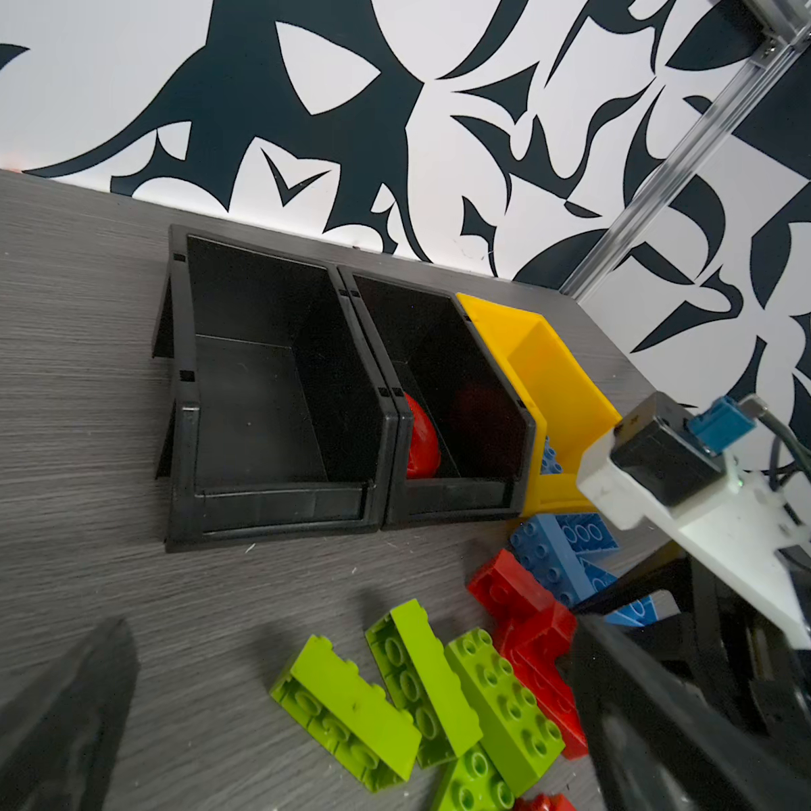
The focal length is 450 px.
**Question:** Tell me the distance from the viewpoint to the bright yellow plastic bin at [572, 409].
**Answer:** 42.0 centimetres

**Question:** In this wrist-cam shot, is the black bin at [279, 440] right of the fingers? Write 1 for yes and 0 for no.
**Answer:** 0

**Question:** Would you need to slide right to line up with the bright yellow plastic bin at [572, 409]? Write 1 for yes and 0 for no.
**Answer:** 1

**Question:** How far forward is the black bin at [279, 440], measured from the fingertips along where the gripper points?
**Answer:** 21.2 centimetres

